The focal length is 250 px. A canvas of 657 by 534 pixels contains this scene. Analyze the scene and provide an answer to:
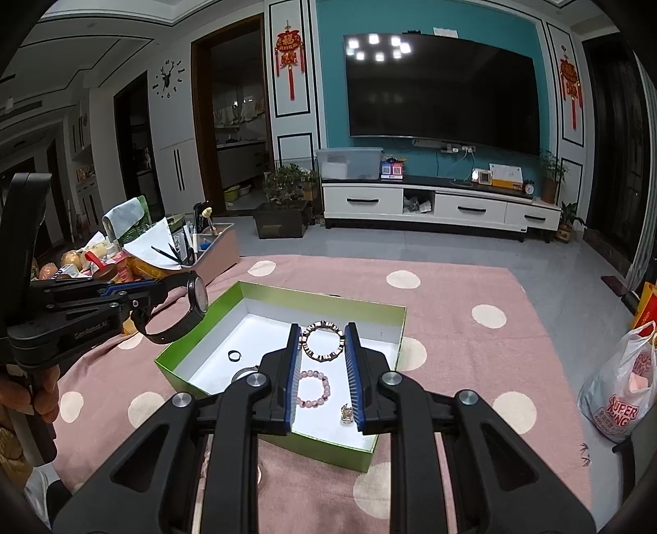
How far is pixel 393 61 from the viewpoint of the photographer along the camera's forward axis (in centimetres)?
143.7

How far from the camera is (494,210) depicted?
156.2 cm

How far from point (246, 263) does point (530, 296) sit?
1409 millimetres

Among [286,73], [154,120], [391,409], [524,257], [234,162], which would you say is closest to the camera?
[391,409]

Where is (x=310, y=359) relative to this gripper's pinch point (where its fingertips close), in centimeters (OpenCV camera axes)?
(-2.2, 9.7, 21.8)

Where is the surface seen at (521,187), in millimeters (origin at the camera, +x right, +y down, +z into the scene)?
(1670, -676, 1584)

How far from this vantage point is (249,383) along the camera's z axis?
0.250 ft

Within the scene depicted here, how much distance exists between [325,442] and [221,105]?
4.638 m

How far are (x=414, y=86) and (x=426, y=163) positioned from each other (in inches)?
25.97

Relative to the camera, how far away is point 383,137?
5.867ft

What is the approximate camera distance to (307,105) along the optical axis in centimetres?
181.0

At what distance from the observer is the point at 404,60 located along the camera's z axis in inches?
55.47

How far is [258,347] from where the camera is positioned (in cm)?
37.1

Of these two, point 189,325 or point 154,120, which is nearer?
point 189,325

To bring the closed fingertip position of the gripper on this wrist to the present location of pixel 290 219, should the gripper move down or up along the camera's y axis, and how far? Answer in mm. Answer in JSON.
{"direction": "up", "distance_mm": 390}

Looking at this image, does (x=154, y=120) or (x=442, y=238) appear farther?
(x=154, y=120)

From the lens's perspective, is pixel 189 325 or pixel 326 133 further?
pixel 326 133

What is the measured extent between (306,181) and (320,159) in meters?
0.278

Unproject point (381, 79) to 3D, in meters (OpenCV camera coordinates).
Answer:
(0.441, -1.466, 1.541)

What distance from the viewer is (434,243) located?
165.8 centimetres

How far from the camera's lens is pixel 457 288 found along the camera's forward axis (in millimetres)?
468

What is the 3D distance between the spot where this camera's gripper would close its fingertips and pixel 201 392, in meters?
0.186

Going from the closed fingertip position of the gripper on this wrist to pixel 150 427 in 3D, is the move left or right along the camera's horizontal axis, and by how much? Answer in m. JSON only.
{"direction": "left", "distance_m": 0.053}

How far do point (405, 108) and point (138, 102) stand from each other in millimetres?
3765

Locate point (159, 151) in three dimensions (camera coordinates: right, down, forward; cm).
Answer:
(-200.9, -140.2, 235.4)

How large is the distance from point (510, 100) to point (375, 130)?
1232mm

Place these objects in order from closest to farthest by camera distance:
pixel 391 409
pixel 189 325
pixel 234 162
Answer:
pixel 391 409, pixel 189 325, pixel 234 162
